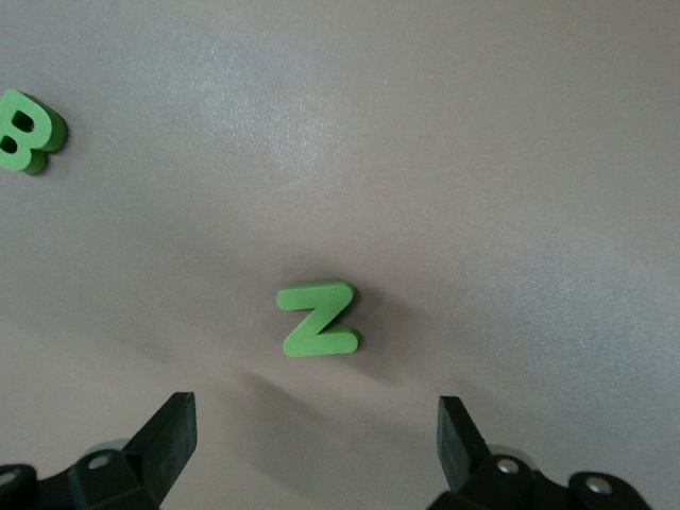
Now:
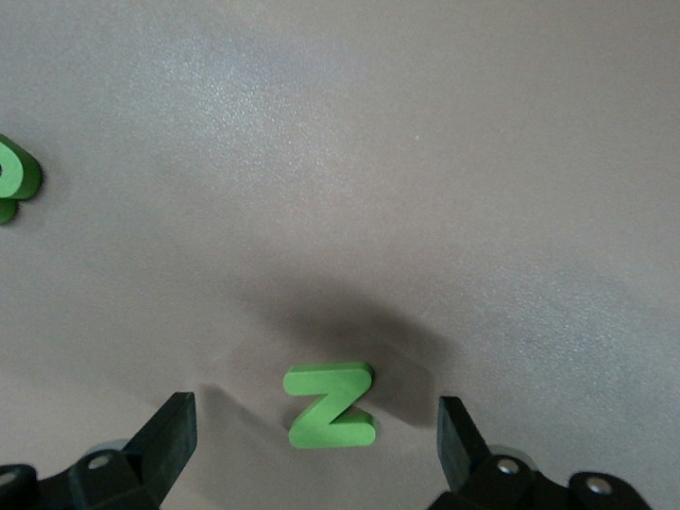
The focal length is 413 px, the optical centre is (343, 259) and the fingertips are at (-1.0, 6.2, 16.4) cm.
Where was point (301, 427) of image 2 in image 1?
[293, 338]
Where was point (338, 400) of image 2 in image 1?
[325, 312]
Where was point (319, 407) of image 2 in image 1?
[308, 319]
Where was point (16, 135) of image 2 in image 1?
[44, 95]
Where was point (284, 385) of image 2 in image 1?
[277, 302]
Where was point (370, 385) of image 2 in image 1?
[352, 299]
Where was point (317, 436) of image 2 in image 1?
[307, 345]
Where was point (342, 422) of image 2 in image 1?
[329, 332]
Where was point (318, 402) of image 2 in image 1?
[307, 315]
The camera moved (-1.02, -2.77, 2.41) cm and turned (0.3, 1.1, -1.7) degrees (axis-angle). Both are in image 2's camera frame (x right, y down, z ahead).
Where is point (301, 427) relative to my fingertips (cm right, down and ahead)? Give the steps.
Same point in image 1: (293, 338)
Lens distortion: small
Without the rotation = (293, 338) rotated by (-0.3, -1.1, 1.7) degrees = (283, 339)
Disparity in y = 339 − 427 = -88 px
Pixels from centre = 339 − 259 = 80 px
Depth = (focal length × move down − pixels from centre × move ahead) / disparity = (413 × (-2.77) − 80 × 2.41) / (-88) = (-1144.01 − 192.8) / (-88) = -1336.81 / (-88) = 15.2 cm
Right of the camera = (x − centre x) × depth / focal length = (301 − 343) × 15.2 / 413 = -1.5 cm
Down from the camera = (y − centre y) × depth / focal length = (427 − 259) × 15.2 / 413 = 6.2 cm
From the fingertips = (right, down, depth) − fingertips = (-1.5, 6.2, 15.2) − (-1.0, 6.2, 16.4) = (-0.5, 0.0, -1.2) cm
Between the fingers? yes
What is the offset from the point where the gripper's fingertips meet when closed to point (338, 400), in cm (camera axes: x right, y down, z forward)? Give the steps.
Same point in image 1: (325, 312)
Lens distortion: small
Without the rotation = (325, 312) rotated by (-0.3, -1.1, 1.7) degrees = (315, 314)
Disparity in y = 314 − 400 = -86 px
Pixels from centre = 314 − 259 = 55 px
Depth = (focal length × move down − pixels from centre × move ahead) / disparity = (413 × (-2.77) − 55 × 2.41) / (-86) = (-1144.01 − 132.55) / (-86) = -1276.56 / (-86) = 14.8 cm
Right of the camera = (x − centre x) × depth / focal length = (338 − 343) × 14.8 / 413 = -0.2 cm
Down from the camera = (y − centre y) × depth / focal length = (400 − 259) × 14.8 / 413 = 5.1 cm
From the fingertips = (right, down, depth) − fingertips = (-0.2, 5.1, 14.8) − (-1.0, 6.2, 16.4) = (0.8, -1.1, -1.6) cm
Between the fingers? maybe
